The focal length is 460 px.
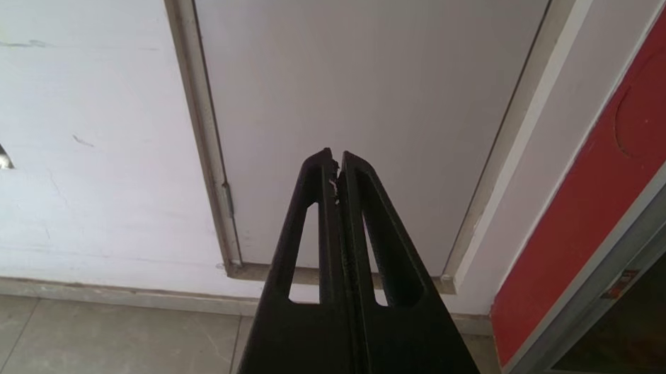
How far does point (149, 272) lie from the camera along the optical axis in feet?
3.75

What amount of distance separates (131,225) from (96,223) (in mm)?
83

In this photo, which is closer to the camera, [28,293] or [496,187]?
[496,187]

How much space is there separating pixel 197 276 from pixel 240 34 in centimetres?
67.0

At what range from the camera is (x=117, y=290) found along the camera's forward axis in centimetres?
119.9

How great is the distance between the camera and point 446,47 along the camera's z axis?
70.9cm

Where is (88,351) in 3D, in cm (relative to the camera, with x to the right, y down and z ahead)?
(-64.3, 43.4, 115.5)

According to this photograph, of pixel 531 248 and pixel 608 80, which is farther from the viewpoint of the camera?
pixel 531 248

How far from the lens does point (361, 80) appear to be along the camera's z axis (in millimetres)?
756

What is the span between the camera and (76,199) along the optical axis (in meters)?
0.95

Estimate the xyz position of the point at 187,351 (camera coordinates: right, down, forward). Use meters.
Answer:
(-0.381, 0.428, 1.173)

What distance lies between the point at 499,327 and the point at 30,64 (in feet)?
3.54

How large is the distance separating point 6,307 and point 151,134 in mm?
847

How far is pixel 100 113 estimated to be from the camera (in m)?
0.78

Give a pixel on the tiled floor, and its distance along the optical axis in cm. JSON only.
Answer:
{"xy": [18, 351], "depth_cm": 114.9}

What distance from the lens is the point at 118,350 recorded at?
1.16 metres

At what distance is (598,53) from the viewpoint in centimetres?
67.1

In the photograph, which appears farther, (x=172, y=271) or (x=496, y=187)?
(x=172, y=271)
